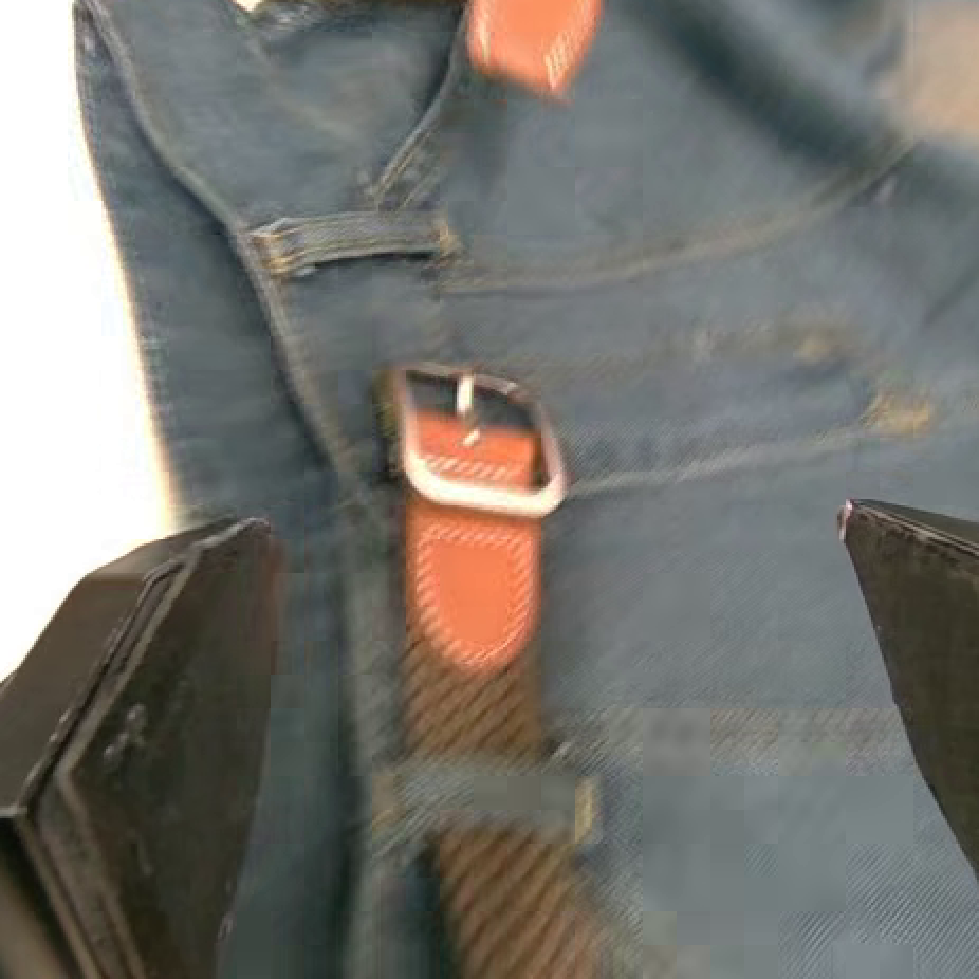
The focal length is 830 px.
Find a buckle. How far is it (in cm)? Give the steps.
Location: (510, 502)
Endpoints: (392, 427), (561, 453)
Size in the image = √((561 − 392)² + (453 − 427)²) = 171 px
True size ≈ 4.1 cm
Distance from the camera = focal length × true size / size in the image = 830 × 4.1 / 171 = 19.9 cm
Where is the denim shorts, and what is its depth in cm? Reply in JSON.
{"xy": [810, 261], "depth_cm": 26.9}
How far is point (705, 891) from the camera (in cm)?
17.3
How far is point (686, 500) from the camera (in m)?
0.214
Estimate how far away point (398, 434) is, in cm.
18.0
